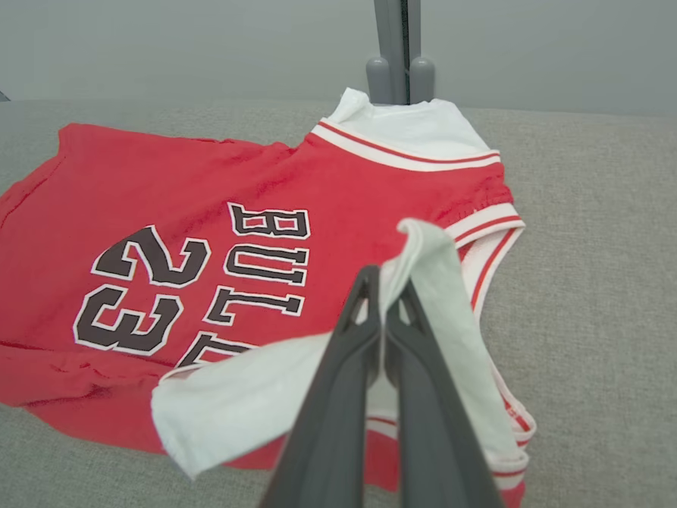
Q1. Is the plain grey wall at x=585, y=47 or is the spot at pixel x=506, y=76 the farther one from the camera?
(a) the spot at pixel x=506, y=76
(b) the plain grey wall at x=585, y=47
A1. a

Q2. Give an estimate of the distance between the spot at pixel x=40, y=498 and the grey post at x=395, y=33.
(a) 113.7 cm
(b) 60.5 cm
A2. b

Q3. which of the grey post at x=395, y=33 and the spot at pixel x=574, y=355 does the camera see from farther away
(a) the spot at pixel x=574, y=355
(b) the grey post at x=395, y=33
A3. b

